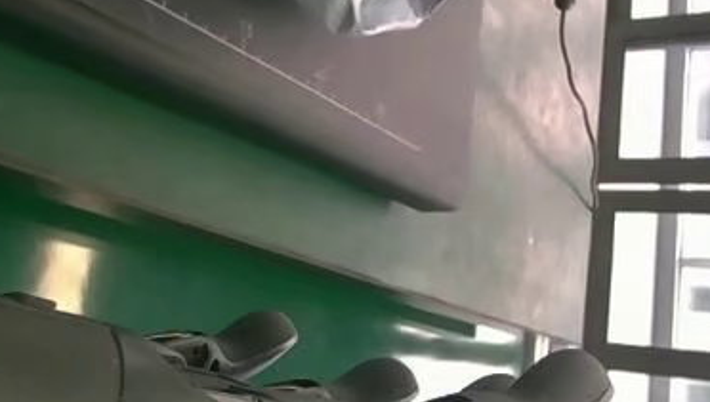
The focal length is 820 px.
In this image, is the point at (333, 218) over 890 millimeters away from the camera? No.
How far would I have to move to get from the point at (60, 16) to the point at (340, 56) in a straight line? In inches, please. 5.3 inches.
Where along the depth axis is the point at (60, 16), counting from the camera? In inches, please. 9.3 inches.
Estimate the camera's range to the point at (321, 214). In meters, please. 0.392 meters.
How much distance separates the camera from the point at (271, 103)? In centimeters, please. 31.0 centimeters.
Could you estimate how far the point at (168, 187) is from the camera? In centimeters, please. 31.1 centimeters.
